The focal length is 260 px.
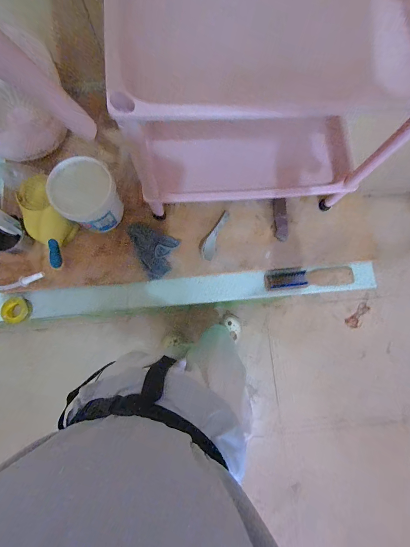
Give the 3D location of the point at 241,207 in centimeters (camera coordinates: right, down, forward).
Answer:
(8.7, -15.6, 61.8)

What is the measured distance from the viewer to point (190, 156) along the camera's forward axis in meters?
0.565

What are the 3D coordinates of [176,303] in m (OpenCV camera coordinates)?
(-0.068, 0.071, 0.611)

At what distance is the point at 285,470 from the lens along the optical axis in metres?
1.138

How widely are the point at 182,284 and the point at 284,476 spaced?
107.9 cm

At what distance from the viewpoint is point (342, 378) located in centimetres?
125.8

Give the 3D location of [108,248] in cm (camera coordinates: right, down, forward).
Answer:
(-22.2, -5.7, 60.3)

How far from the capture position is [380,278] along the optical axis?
134.2 cm

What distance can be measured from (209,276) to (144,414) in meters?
0.330

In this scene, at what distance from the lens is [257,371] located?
1260 millimetres

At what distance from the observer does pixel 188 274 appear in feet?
1.962

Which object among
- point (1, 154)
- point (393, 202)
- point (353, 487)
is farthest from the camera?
point (393, 202)

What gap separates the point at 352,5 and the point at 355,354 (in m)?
1.283

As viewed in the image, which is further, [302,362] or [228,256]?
[302,362]

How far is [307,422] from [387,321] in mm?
622

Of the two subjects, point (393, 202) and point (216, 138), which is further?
point (393, 202)

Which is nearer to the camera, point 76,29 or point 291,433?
point 76,29

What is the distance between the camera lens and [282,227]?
61.0cm

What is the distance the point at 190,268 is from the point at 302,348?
93.0 cm

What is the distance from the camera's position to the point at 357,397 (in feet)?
4.023

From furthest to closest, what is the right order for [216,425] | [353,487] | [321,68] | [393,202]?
[393,202], [353,487], [321,68], [216,425]

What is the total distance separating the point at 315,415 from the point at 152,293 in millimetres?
1094

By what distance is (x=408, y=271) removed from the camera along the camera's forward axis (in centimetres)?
130.1
